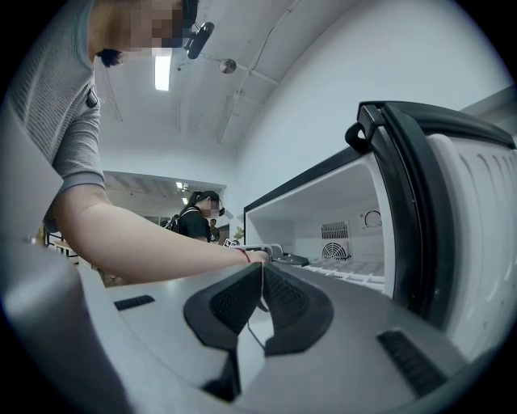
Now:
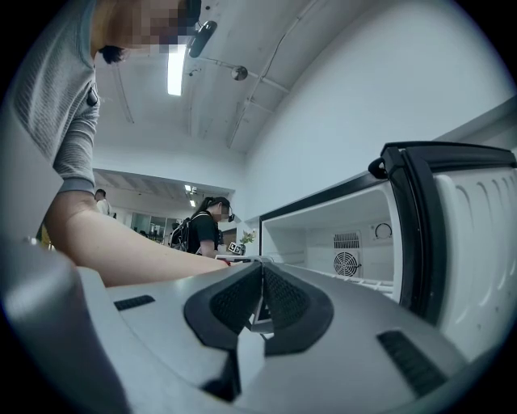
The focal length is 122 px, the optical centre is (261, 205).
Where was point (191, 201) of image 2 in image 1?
[184, 199]
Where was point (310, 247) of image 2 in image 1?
[298, 239]
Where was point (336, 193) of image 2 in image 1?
[315, 175]
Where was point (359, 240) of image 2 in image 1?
[347, 229]
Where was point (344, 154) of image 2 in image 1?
[333, 144]
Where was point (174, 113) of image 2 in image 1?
[163, 109]
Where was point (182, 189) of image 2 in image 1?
[173, 187]
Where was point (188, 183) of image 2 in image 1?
[179, 180]
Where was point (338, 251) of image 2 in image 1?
[325, 242]
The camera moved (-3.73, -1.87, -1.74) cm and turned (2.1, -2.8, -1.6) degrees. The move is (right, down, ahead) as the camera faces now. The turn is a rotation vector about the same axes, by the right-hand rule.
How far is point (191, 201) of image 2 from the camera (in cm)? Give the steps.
Match in image 1: (184, 199)
Lens distortion: too large to triangulate
Depth by eye ≈ 383.9 cm
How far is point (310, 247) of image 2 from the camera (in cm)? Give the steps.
Match in image 1: (298, 239)
Lens distortion: small
Corrected for the turn = (298, 239) rotated by (-2.1, 2.8, 1.6) degrees = (304, 246)
Shift in x = 304 − 310 = -6 px, too small to triangulate
Depth by eye ≈ 46.2 cm
